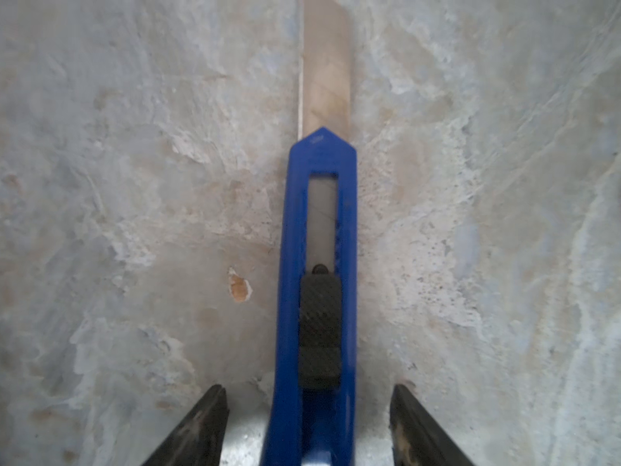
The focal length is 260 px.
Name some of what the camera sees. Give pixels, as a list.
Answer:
- knife (316, 225)

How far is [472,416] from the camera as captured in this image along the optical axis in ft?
0.325

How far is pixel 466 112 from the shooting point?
105mm

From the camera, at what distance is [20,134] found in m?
0.095

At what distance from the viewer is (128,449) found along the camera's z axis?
0.091 meters

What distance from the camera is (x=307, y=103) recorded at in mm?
101

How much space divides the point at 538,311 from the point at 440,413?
53 millimetres

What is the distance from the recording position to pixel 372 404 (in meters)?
0.097

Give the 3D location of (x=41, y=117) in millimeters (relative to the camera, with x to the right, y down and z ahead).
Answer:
(-98, -39, 95)

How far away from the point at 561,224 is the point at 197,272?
14.0 centimetres

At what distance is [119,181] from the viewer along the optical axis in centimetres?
9.6

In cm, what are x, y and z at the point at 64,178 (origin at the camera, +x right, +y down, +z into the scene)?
(-9.1, -1.9, 9.5)

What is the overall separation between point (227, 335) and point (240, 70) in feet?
0.304

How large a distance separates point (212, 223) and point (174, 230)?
1.4 cm

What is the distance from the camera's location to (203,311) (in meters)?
0.095
